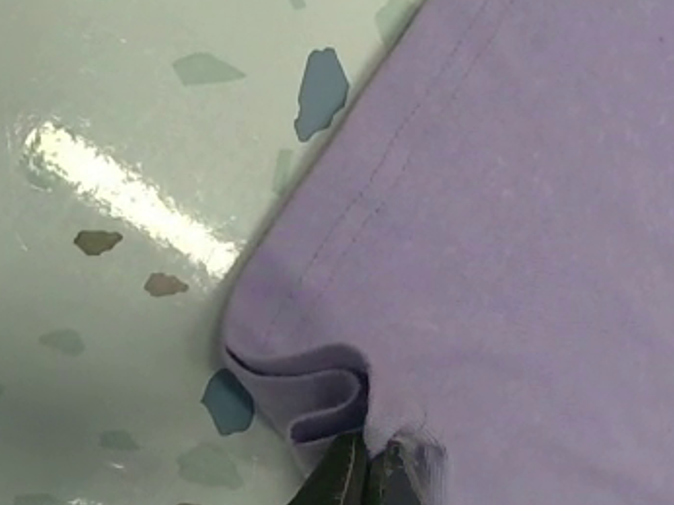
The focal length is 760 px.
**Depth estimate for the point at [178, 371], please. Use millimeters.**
roughly 167 mm

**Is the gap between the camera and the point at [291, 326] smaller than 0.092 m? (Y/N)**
N

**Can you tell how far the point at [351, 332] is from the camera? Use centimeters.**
roughly 18.8 cm

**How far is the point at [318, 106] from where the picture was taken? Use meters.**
roughly 0.180 m

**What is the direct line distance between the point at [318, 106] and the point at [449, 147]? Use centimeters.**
roughly 3.8 cm

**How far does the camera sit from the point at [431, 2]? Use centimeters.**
roughly 19.2 cm

